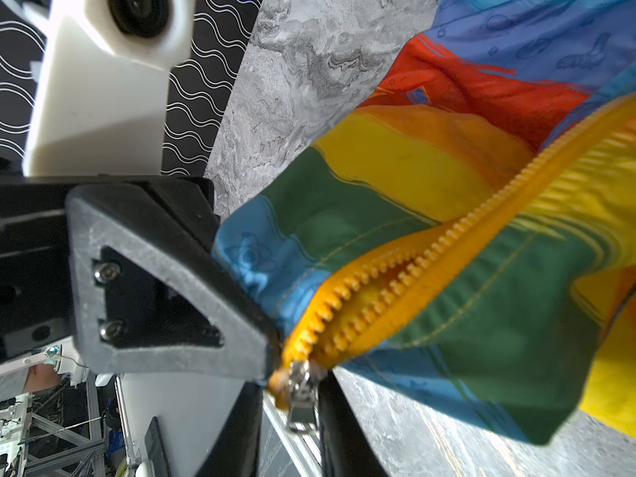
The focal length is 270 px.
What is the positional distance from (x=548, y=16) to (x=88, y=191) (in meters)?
0.288

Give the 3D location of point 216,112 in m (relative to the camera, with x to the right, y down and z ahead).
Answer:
(-0.232, -0.268, 0.578)

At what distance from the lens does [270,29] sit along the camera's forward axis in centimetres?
45.7

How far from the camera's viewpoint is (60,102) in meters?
0.085

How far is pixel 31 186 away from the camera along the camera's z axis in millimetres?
74

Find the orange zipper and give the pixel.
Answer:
[439,248]

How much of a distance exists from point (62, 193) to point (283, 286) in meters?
0.081

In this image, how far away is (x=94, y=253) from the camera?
8.2 cm

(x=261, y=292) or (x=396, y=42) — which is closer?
(x=261, y=292)

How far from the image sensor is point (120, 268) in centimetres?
8.9

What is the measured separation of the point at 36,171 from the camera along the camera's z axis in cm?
8.9

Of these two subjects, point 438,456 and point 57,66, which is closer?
point 57,66

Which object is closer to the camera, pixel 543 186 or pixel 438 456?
pixel 543 186

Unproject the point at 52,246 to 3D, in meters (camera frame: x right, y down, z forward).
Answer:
(-0.093, 0.003, 0.084)

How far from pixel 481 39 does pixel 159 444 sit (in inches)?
29.65

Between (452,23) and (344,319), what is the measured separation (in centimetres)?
26.2

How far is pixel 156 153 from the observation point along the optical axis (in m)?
0.120

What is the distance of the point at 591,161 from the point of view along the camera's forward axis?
0.097m
